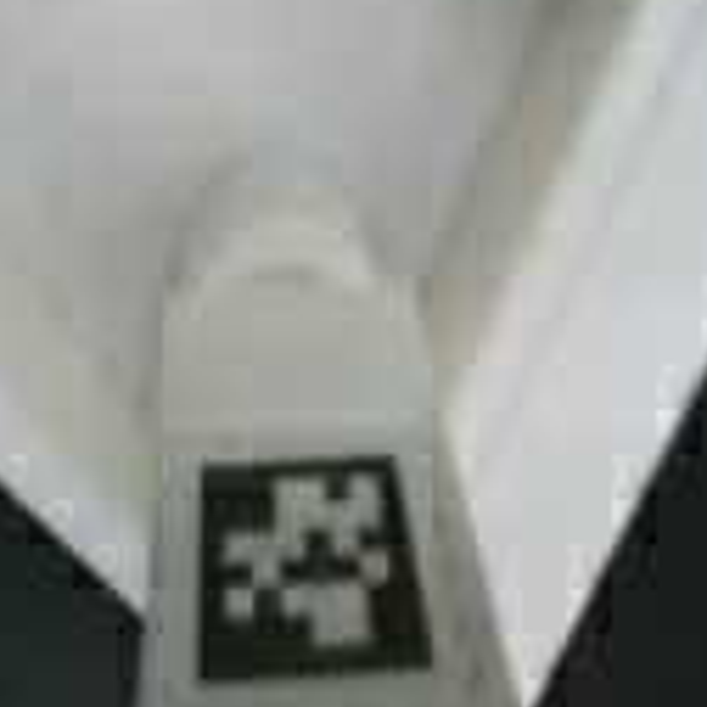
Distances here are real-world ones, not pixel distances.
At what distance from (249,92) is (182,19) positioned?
0.012 metres

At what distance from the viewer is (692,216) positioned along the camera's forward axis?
122 mm

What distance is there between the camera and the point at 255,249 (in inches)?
4.99

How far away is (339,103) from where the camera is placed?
5.51 inches

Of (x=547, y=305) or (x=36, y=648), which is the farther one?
(x=36, y=648)

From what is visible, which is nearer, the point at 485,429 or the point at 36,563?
the point at 485,429

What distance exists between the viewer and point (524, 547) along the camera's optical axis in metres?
0.129

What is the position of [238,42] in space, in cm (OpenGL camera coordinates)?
(-1.8, 2.7, -13.6)

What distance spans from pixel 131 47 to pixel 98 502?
4.1cm

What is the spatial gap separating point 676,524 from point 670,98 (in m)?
0.062

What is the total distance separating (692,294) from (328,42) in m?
0.055

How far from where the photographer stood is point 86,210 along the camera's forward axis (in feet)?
0.452

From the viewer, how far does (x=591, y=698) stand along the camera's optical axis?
0.171m

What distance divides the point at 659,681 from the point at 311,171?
0.291 feet

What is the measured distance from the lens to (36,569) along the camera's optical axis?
15.2 centimetres

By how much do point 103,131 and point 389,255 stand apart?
0.047 metres

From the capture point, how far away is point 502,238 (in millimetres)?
126

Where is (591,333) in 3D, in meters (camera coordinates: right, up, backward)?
(0.032, 0.001, -0.124)

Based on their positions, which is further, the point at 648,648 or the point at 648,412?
the point at 648,648

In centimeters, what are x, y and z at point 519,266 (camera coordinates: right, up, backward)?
(2.2, 0.6, -12.1)

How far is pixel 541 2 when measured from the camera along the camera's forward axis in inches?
5.55
